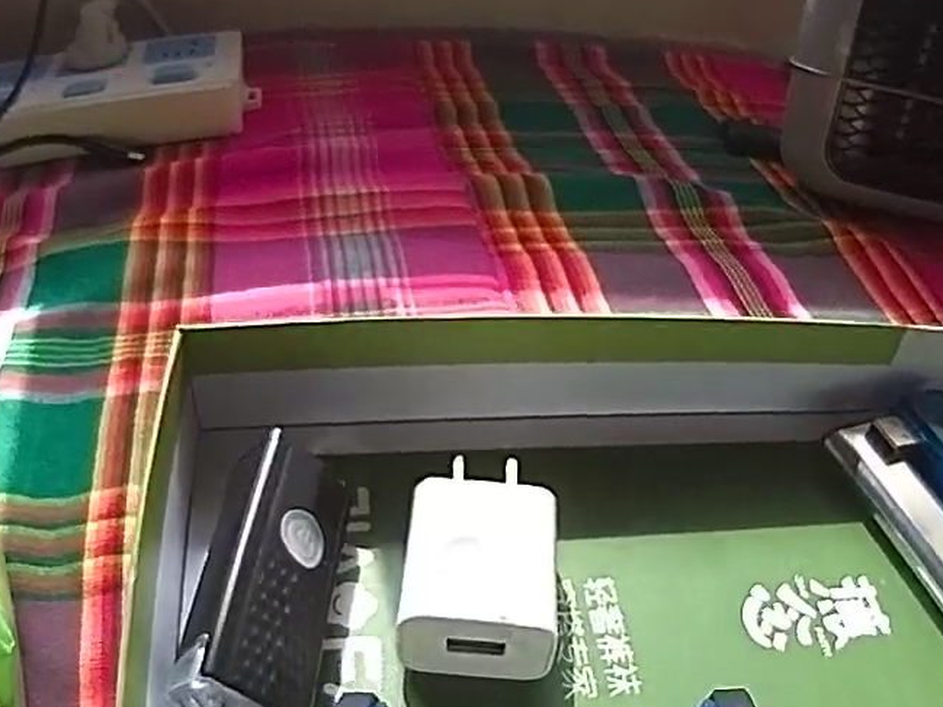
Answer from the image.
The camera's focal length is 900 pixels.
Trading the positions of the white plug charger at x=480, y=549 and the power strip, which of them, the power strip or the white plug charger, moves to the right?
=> the power strip
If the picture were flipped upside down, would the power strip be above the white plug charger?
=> no
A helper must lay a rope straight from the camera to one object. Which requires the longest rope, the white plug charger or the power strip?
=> the power strip
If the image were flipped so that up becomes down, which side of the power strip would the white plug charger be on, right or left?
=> right
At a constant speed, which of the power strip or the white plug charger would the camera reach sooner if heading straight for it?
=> the white plug charger
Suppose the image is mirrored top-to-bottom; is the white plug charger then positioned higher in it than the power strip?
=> yes
